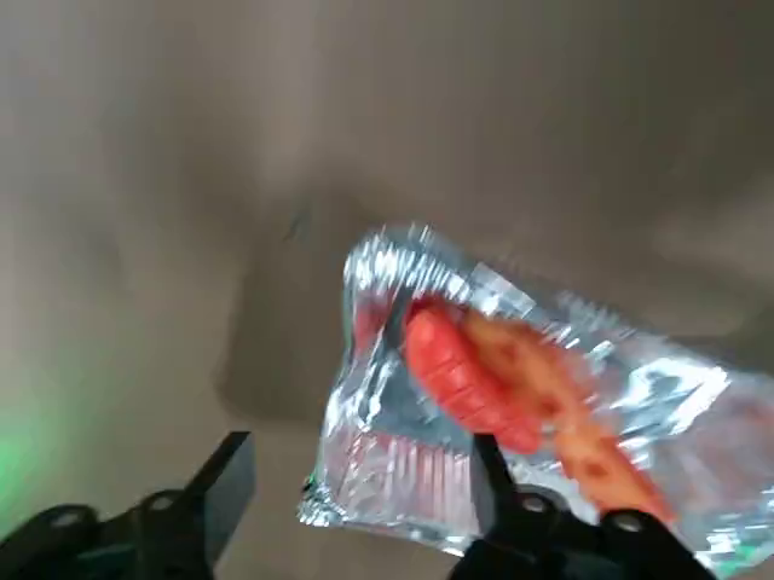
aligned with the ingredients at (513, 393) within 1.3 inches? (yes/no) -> no
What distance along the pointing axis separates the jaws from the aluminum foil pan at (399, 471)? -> 1.6 inches
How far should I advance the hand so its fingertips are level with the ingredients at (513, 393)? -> 2.4 inches
